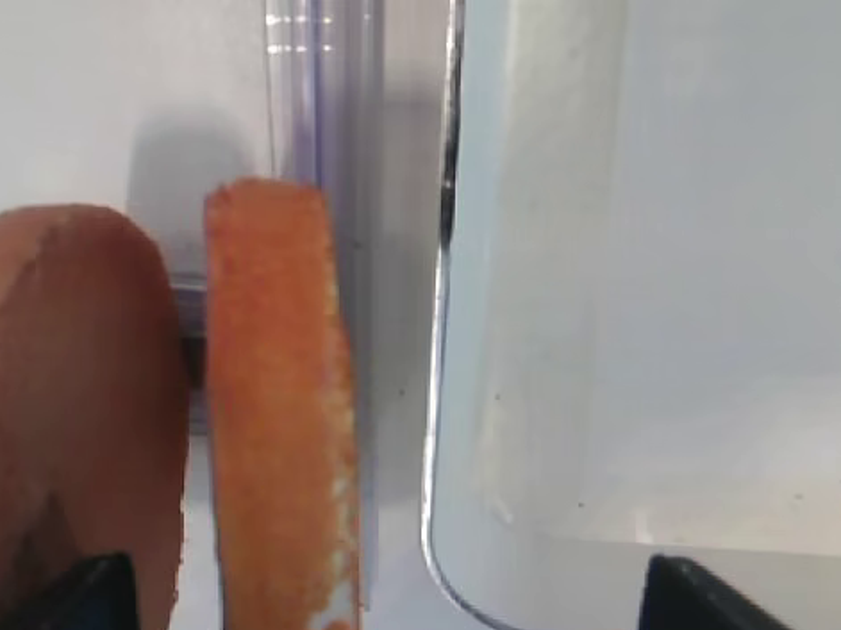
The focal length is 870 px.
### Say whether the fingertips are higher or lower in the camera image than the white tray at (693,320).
Lower.

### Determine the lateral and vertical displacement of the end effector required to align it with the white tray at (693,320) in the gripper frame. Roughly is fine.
Right by 0.06m / up by 0.02m.

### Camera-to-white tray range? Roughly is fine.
0.18m.

